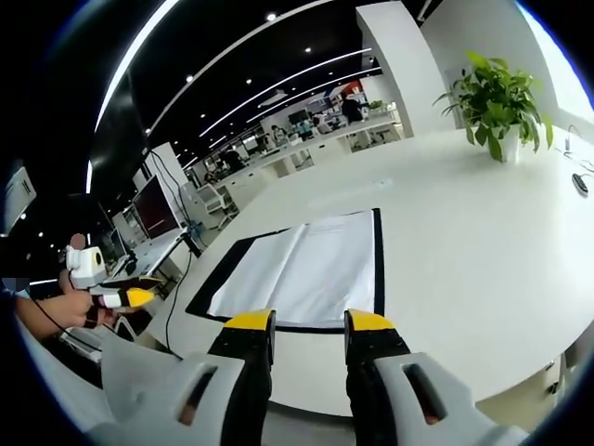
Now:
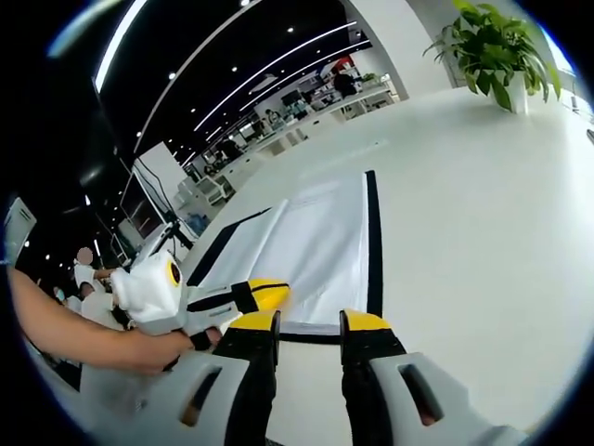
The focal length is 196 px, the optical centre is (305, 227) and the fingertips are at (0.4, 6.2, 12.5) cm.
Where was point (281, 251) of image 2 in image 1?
[303, 270]
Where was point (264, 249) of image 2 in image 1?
[286, 268]
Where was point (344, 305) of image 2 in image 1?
[351, 308]
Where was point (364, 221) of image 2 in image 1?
[371, 251]
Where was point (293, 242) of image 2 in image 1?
[313, 263]
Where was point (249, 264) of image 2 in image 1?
[272, 279]
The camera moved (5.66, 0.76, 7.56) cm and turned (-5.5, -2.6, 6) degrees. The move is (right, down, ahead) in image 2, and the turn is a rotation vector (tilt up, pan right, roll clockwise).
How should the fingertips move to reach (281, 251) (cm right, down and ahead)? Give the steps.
In image 1: (303, 270)
Lens distortion: small
With the camera's turn undone = (303, 270) rotated by (5.5, 2.6, -6) degrees = (315, 250)
Shift in x = 315 − 281 = 34 px
Pixels from centre = 315 − 305 = 10 px
Depth = (focal length × move right − pixels from centre × move ahead) / shift = (196 × 5.66 − 10 × 7.56) / 34 = (1109.36 − 75.6) / 34 = 1033.76 / 34 = 30.4 cm
Right of the camera = (x − centre x) × depth / focal length = (281 − 305) × 30.4 / 196 = -3.7 cm
Down from the camera = (y − centre y) × depth / focal length = (251 − 227) × 30.4 / 196 = 3.7 cm
From the fingertips = (right, down, depth) − fingertips = (-3.7, 3.7, 30.4) − (0.4, 6.2, 12.5) = (-4.1, -2.5, 17.9) cm
Is that point where the fingertips would close? no
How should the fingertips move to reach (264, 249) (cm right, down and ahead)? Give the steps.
In image 1: (286, 268)
Lens distortion: small
With the camera's turn undone = (286, 268) rotated by (5.5, 2.6, -6) degrees = (298, 250)
Shift in x = 298 − 264 = 34 px
Pixels from centre = 298 − 305 = -7 px
Depth = (focal length × move right − pixels from centre × move ahead) / shift = (196 × 5.66 − (-7) × 7.56) / 34 = (1109.36 − (-52.92)) / 34 = 1162.28 / 34 = 34.2 cm
Right of the camera = (x − centre x) × depth / focal length = (264 − 305) × 34.2 / 196 = -7.2 cm
Down from the camera = (y − centre y) × depth / focal length = (249 − 227) × 34.2 / 196 = 3.8 cm
From the fingertips = (right, down, depth) − fingertips = (-7.2, 3.8, 34.2) − (0.4, 6.2, 12.5) = (-7.6, -2.4, 21.7) cm
Is that point where the fingertips would close? no
